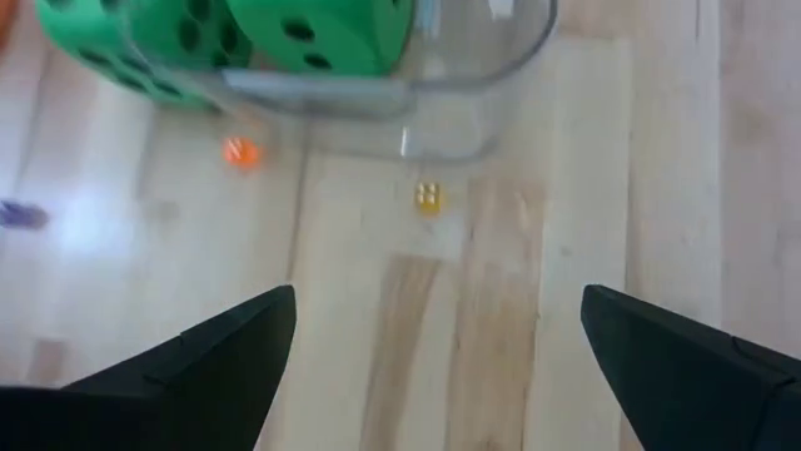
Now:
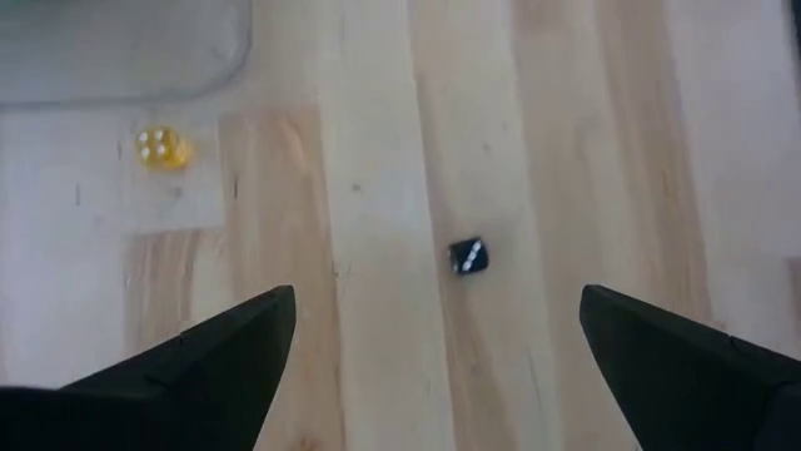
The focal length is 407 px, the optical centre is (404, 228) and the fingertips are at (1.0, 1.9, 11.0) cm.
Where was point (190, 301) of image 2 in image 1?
[424, 312]
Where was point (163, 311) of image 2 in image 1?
[403, 315]
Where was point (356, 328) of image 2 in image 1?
[546, 363]
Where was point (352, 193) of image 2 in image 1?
[562, 256]
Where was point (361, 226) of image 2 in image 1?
[564, 282]
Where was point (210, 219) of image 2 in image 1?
[450, 254]
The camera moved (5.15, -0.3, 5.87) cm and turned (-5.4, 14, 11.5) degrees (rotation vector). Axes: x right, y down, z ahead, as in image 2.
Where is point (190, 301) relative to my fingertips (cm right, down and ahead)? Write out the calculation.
Match in image 1: (424, 312)
Lens distortion: small
Without the rotation = (424, 312) rotated by (5.4, -14, -11.5) degrees = (337, 278)
Disparity in x = 337 − 190 = 147 px
Pixels from centre = 337 − 404 = -67 px
Depth = (focal length × move right − pixels from centre × move ahead) / disparity = (407 × 5.15 − (-67) × 5.87) / 147 = (2096.05 − (-393.29)) / 147 = 2489.34 / 147 = 16.9 cm
Right of the camera = (x − centre x) × depth / focal length = (190 − 404) × 16.9 / 407 = -8.9 cm
Down from the camera = (y − centre y) × depth / focal length = (301 − 228) × 16.9 / 407 = 3.0 cm
Offset = (right, down, depth) − fingertips = (-8.9, 3.0, 16.9) − (1.0, 1.9, 11.0) = (-9.9, 1.1, 5.9) cm
Would closing now pinch that exact spot? no
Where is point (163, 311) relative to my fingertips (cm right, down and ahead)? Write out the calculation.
Match in image 1: (403, 315)
Lens distortion: small
Without the rotation = (403, 315) rotated by (5.4, -14, -11.5) degrees = (317, 286)
Disparity in x = 317 − 163 = 154 px
Pixels from centre = 317 − 404 = -87 px
Depth = (focal length × move right − pixels from centre × move ahead) / disparity = (407 × 5.15 − (-87) × 5.87) / 154 = (2096.05 − (-510.69)) / 154 = 2606.74 / 154 = 16.9 cm
Right of the camera = (x − centre x) × depth / focal length = (163 − 404) × 16.9 / 407 = -10.0 cm
Down from the camera = (y − centre y) × depth / focal length = (311 − 228) × 16.9 / 407 = 3.4 cm
Offset = (right, down, depth) − fingertips = (-10.0, 3.4, 16.9) − (1.0, 1.9, 11.0) = (-11.0, 1.5, 5.9) cm
Would closing now pinch that exact spot? no
